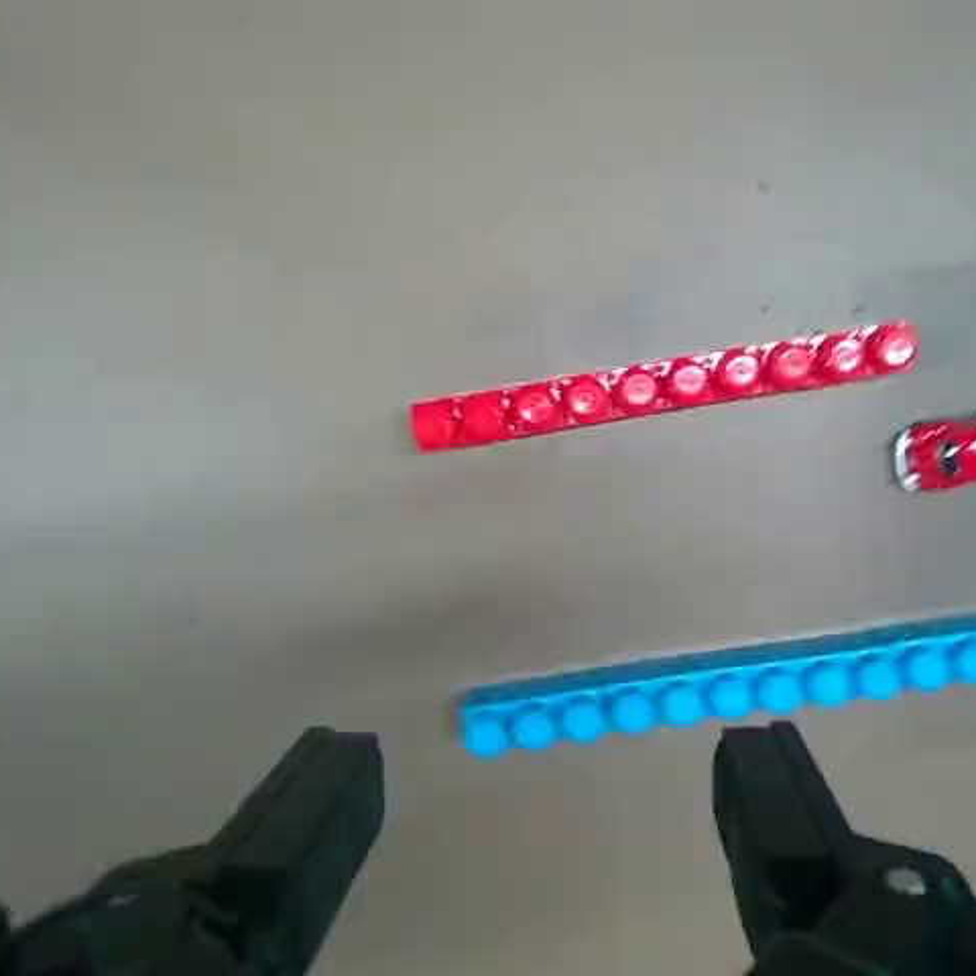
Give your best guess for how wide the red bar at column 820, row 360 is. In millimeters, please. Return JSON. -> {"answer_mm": 29}
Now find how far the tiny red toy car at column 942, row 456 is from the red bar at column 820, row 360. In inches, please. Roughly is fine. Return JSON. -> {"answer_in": 4}
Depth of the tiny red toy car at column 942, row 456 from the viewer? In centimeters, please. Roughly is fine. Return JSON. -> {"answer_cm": 49}
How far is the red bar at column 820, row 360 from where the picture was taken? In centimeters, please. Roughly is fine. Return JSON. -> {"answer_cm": 46}
